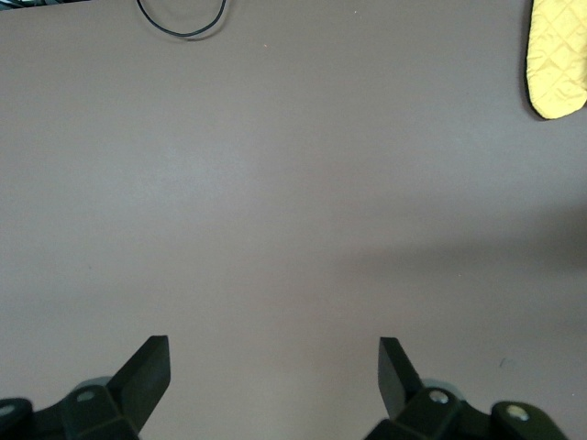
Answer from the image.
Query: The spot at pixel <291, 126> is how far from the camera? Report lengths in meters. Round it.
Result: 0.59 m
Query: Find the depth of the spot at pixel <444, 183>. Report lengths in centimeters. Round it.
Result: 60 cm
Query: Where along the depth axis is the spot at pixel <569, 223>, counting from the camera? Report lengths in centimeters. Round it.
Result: 60 cm
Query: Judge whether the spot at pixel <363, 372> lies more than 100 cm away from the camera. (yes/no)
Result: no
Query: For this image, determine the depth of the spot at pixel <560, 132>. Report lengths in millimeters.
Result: 584 mm
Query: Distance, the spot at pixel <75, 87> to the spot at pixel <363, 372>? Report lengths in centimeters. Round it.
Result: 70 cm
